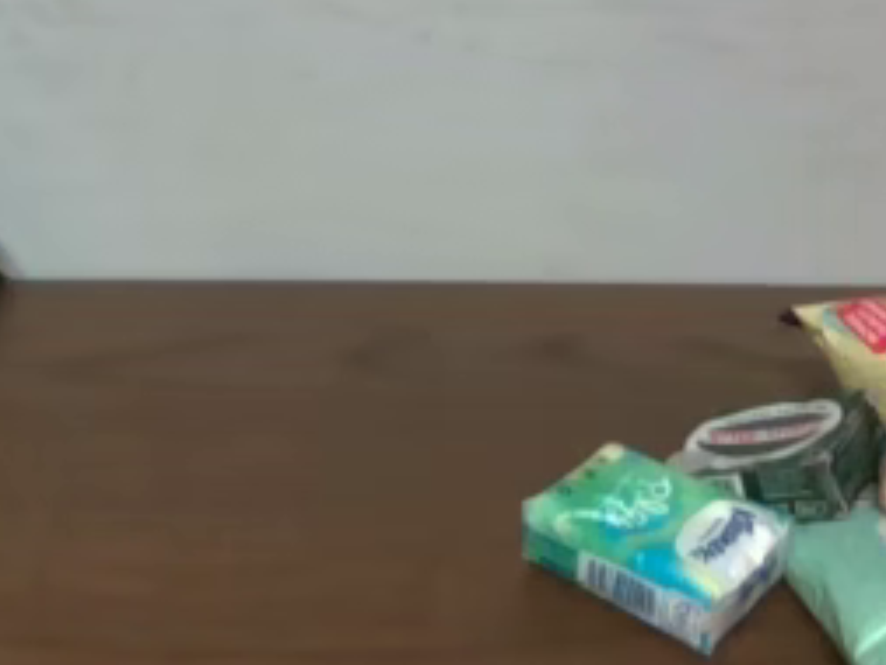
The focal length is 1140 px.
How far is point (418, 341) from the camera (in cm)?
55.0
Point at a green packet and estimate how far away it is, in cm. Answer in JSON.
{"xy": [642, 530], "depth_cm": 37.4}
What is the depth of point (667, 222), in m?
0.581
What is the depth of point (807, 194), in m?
0.571
